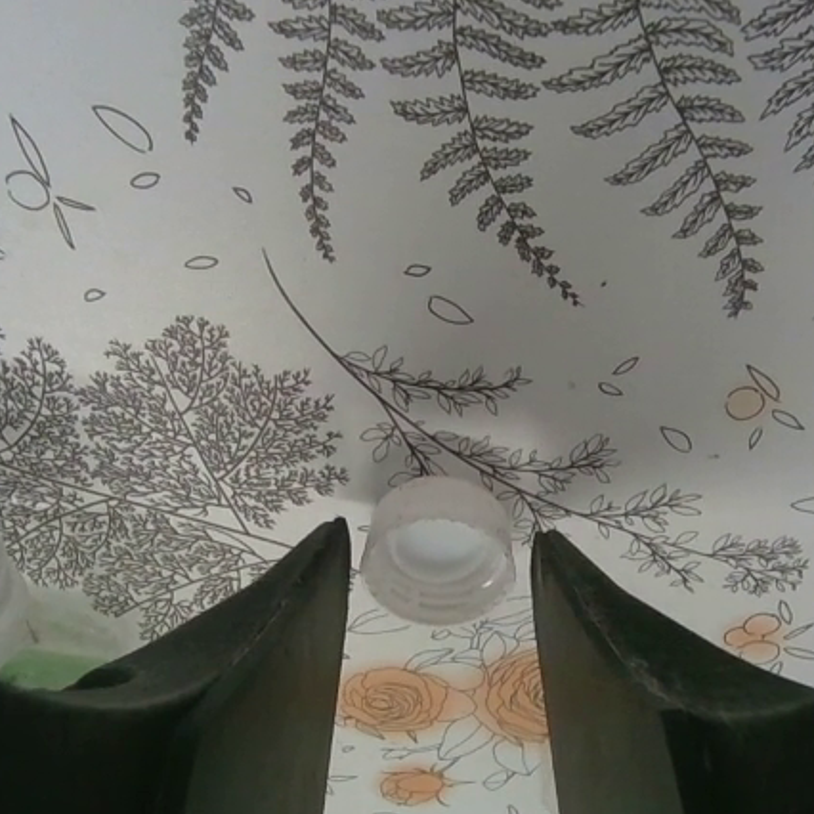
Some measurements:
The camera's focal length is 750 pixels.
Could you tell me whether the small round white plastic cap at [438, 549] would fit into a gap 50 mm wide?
yes

